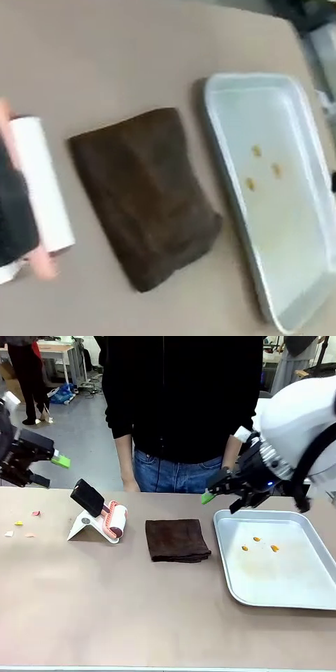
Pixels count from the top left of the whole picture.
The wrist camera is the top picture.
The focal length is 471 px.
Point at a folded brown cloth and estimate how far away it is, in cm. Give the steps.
Location: (148, 194)
Opposite edges: (119, 122), (179, 270)
Size in pixels = √((179 − 119)² + (270 − 122)²) = 160 px
True size ≈ 16.5 cm
Distance from the camera = focal length × true size / size in pixels = 471 × 16.5 / 160 = 48.6 cm
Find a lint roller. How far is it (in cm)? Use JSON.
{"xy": [18, 186], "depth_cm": 23.7}
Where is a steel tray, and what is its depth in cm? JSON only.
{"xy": [303, 232], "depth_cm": 71.8}
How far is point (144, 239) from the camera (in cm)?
46.2
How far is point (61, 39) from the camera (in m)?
0.456
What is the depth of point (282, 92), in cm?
75.6
